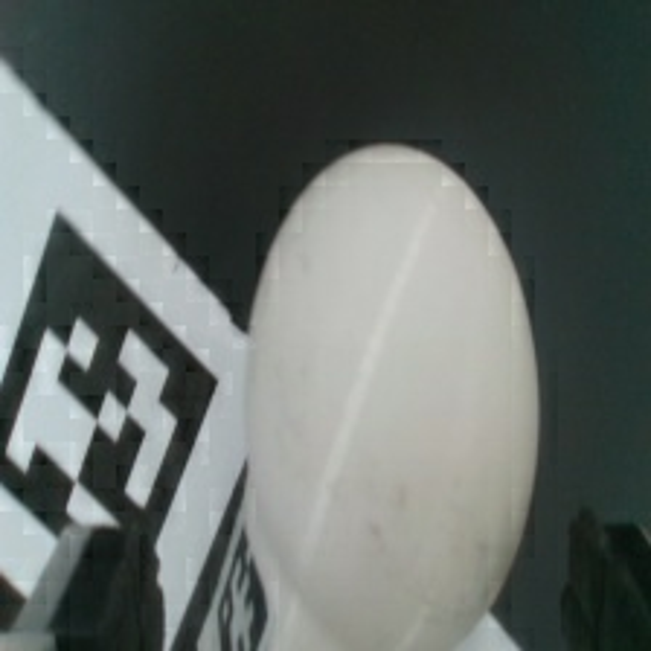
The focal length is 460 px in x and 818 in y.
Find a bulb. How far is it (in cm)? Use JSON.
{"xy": [390, 411], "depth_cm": 7.4}
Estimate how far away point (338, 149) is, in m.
0.123
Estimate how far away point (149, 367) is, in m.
0.125
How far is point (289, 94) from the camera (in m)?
0.120
